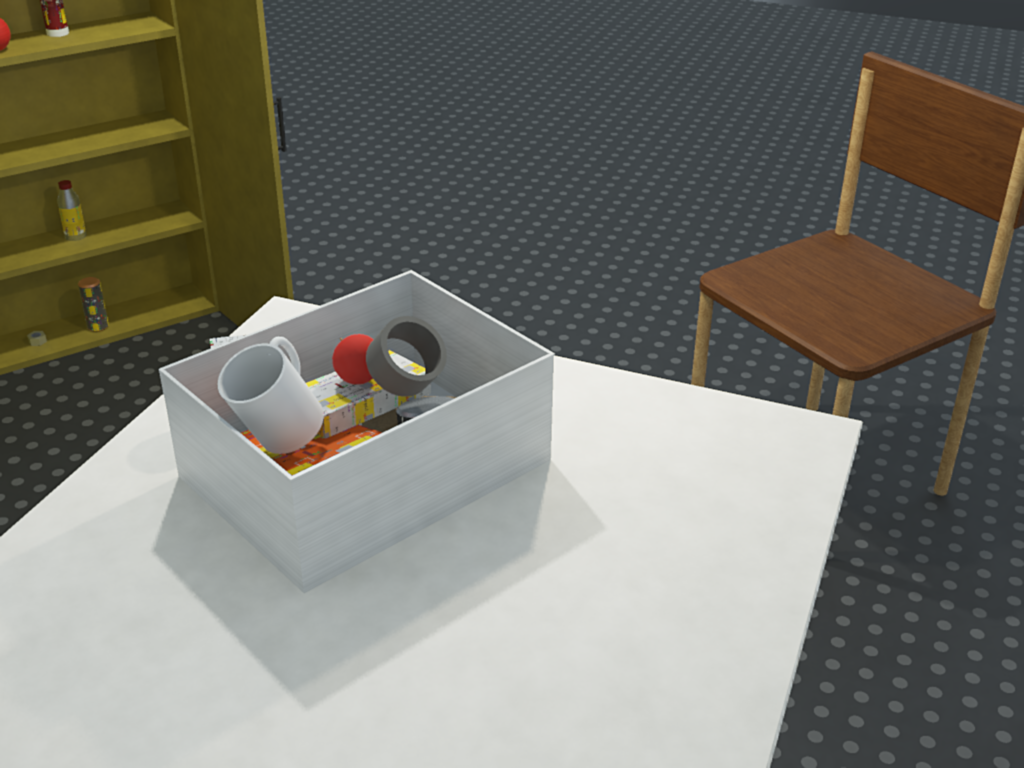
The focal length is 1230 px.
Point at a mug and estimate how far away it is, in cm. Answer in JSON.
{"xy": [278, 408], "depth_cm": 146.0}
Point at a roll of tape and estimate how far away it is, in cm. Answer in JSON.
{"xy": [421, 341], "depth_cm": 161.4}
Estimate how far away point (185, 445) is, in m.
1.577
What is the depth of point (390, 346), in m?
1.801
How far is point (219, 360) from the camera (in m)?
1.601
